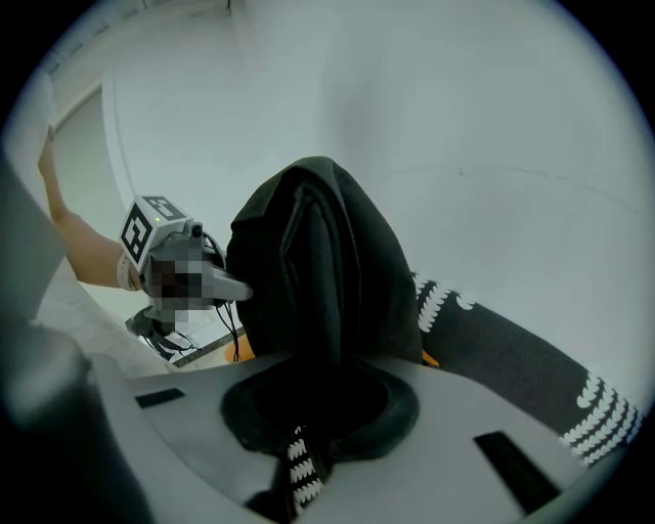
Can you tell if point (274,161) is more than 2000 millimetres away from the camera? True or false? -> false
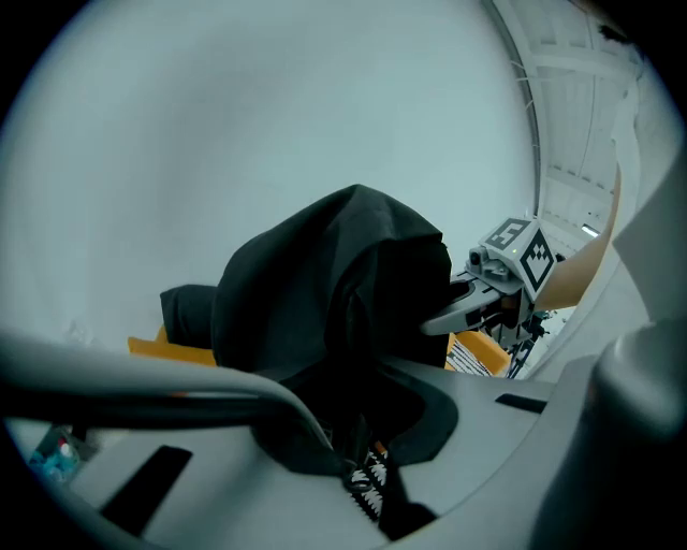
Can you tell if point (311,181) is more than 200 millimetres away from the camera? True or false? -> true
